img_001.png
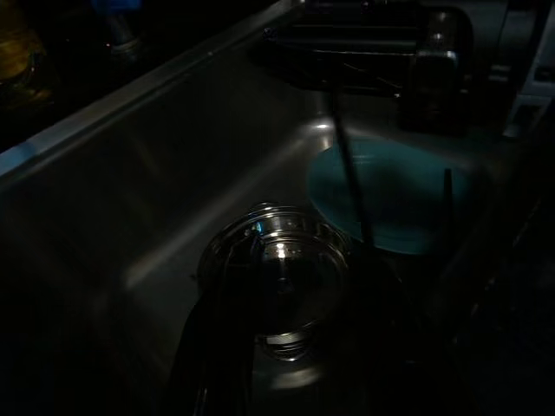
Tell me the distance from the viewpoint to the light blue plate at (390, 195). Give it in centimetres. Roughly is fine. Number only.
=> 45
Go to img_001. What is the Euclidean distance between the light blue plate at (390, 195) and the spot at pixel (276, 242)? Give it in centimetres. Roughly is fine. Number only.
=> 16
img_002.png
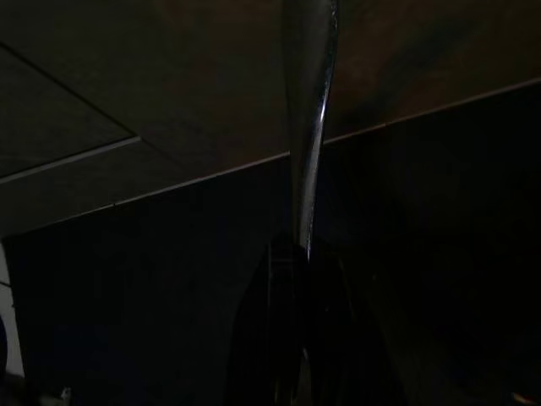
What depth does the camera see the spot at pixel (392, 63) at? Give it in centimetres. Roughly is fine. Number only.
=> 38
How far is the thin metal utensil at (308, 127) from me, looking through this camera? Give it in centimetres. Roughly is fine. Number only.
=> 8
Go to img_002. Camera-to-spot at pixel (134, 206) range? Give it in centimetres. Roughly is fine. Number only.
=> 67
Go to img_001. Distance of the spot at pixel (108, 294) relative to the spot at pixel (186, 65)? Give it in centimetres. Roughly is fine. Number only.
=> 28
